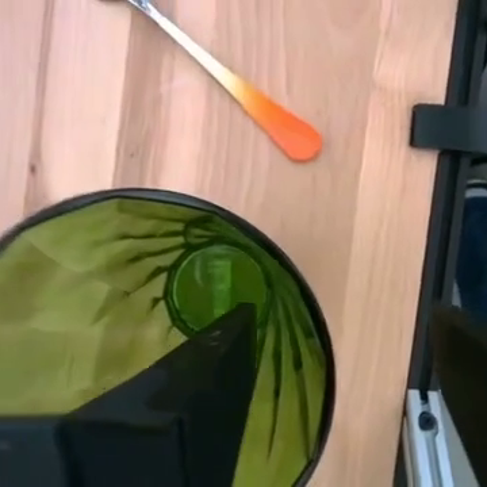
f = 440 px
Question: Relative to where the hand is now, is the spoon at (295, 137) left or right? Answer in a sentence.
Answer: With respect to the fingers, the spoon at (295, 137) is located on the left.

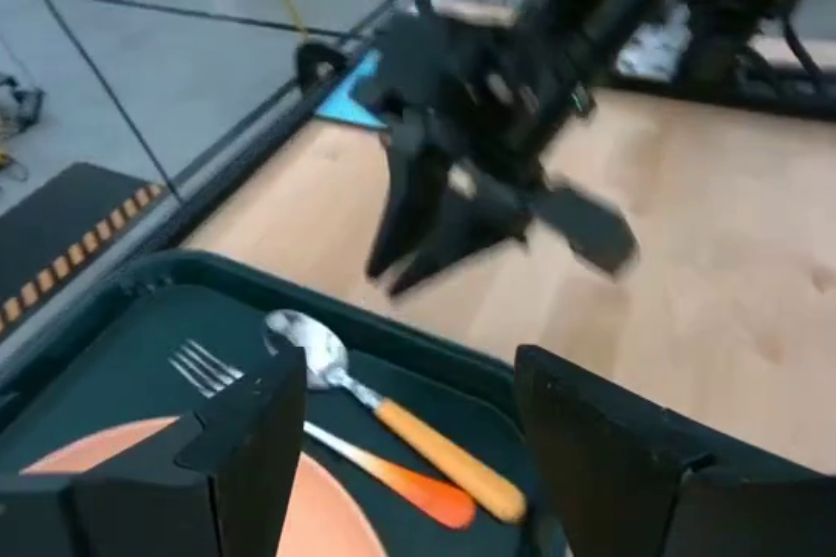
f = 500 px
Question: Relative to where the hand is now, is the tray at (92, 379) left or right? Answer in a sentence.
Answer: With respect to the fingers, the tray at (92, 379) is located on the left.

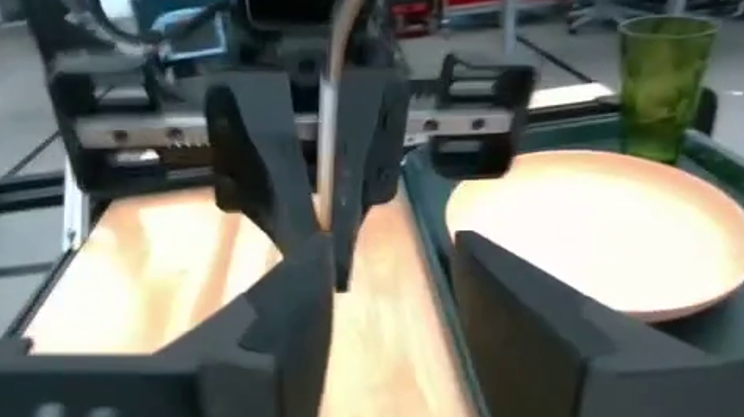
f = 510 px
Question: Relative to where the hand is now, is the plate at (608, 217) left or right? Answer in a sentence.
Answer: With respect to the fingers, the plate at (608, 217) is located on the right.

